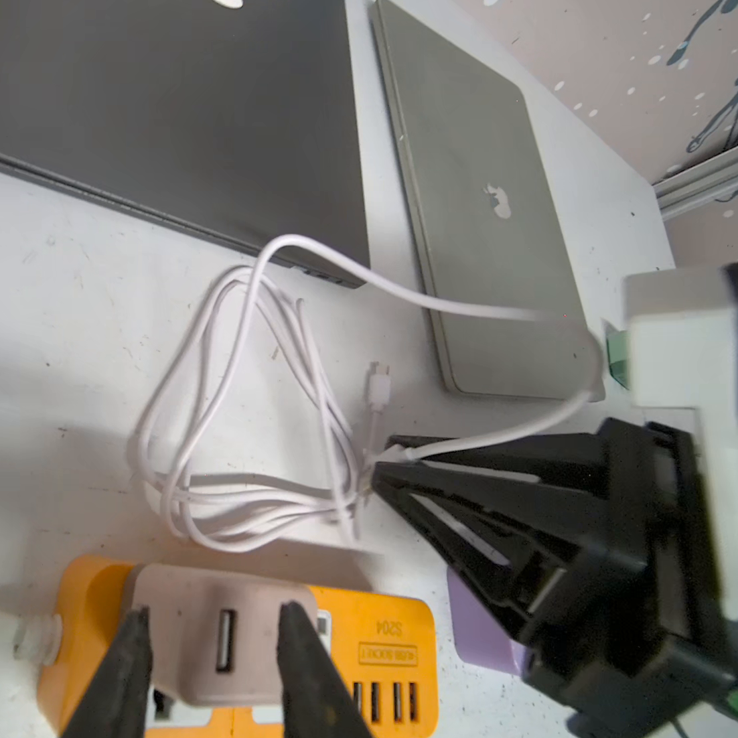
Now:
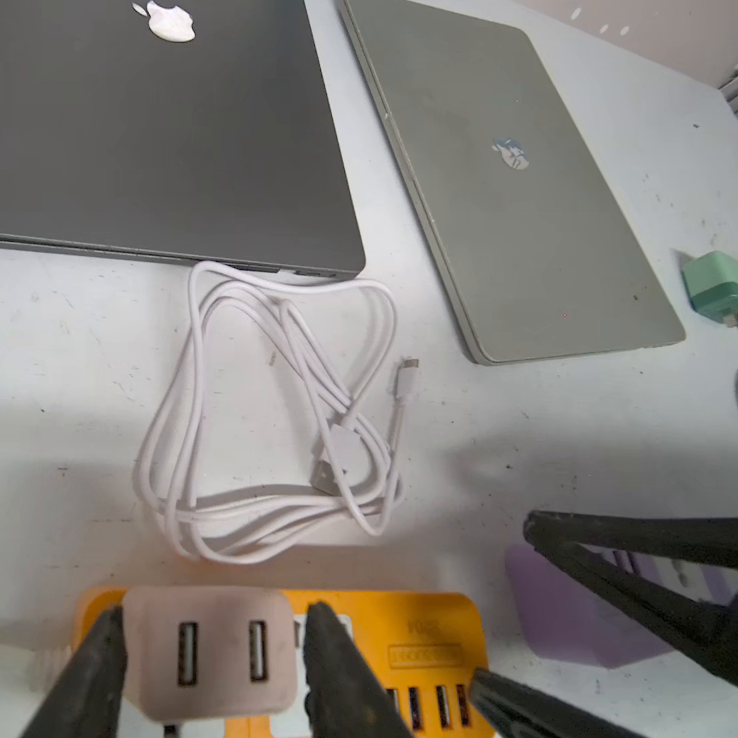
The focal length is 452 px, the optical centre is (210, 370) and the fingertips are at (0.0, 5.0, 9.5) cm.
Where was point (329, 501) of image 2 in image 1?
[313, 500]
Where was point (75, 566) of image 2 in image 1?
[65, 533]
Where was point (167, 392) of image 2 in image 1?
[172, 366]
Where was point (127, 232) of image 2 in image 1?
[154, 194]
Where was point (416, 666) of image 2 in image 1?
[380, 663]
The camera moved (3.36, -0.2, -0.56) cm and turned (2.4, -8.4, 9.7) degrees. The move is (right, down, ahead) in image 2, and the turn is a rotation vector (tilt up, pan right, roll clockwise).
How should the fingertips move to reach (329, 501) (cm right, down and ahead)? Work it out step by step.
Match in image 1: (313, 500)
Lens distortion: small
With the camera's turn undone = (313, 500) rotated by (-2.4, 8.4, -9.7) degrees = (411, 501)
Disparity in x = 411 − 329 = 82 px
Pixels from centre = 411 − 210 = 201 px
Depth = (focal length × move right − pixels from centre × move ahead) ÷ disparity = (452 × 3.36 − 201 × (-0.56)) ÷ 82 = (1518.72 − (-112.56)) ÷ 82 = 1631.28 ÷ 82 = 19.9 cm
Right of the camera ≈ 5.3 cm
Down from the camera ≈ 5.4 cm
Offset = (right, down, depth) − fingertips = (5.3, 5.4, 19.9) − (0.0, 5.0, 9.5) = (5.3, 0.4, 10.4) cm
Is that point where the fingertips would close? no
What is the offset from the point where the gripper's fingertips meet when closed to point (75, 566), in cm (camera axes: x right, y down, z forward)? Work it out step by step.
Match in image 1: (65, 533)
Lens distortion: small
With the camera's turn undone = (65, 533) rotated by (-2.4, 8.4, -9.7) degrees = (163, 566)
Disparity in x = 163 − 75 = 88 px
Pixels from centre = 163 − 210 = -47 px
Depth = (focal length × move right − pixels from centre × move ahead) ÷ disparity = (452 × 3.36 − (-47) × (-0.56)) ÷ 88 = (1518.72 − 26.32) ÷ 88 = 1492.4 ÷ 88 = 17.0 cm
Right of the camera ≈ -5.1 cm
Down from the camera ≈ 6.9 cm
Offset = (right, down, depth) − fingertips = (-5.1, 6.9, 17.0) − (0.0, 5.0, 9.5) = (-5.1, 1.9, 7.5) cm
Is that point where the fingertips would close? no
